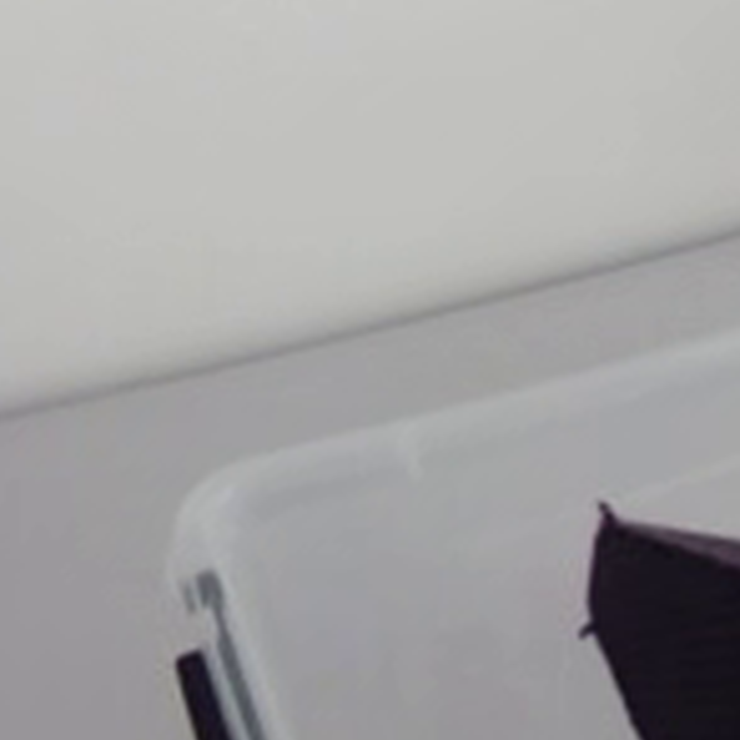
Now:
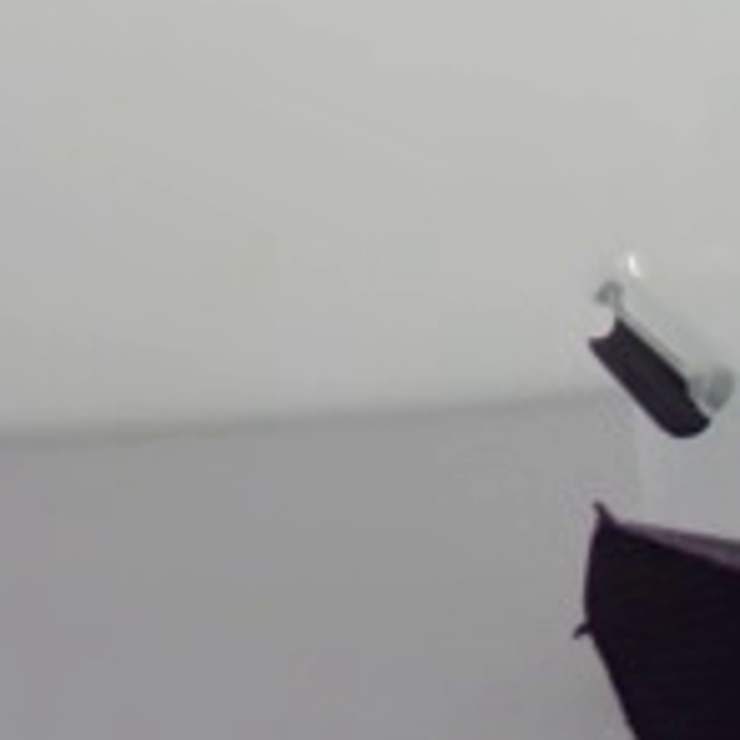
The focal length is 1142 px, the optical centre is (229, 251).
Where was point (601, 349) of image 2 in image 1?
[194, 697]
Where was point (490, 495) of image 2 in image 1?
[126, 556]
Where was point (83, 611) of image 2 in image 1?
out of view
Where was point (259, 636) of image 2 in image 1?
out of view
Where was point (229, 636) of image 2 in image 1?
out of view
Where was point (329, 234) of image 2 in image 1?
out of view
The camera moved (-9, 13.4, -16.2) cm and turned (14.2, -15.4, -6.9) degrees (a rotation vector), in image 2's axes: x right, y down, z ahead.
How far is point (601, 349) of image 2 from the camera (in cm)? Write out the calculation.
Match in image 1: (194, 697)
Lens distortion: too large to triangulate
Depth ≈ 38.2 cm
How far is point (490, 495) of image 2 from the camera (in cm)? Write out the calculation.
Match in image 1: (126, 556)
Lens distortion: too large to triangulate
Depth ≈ 64.7 cm
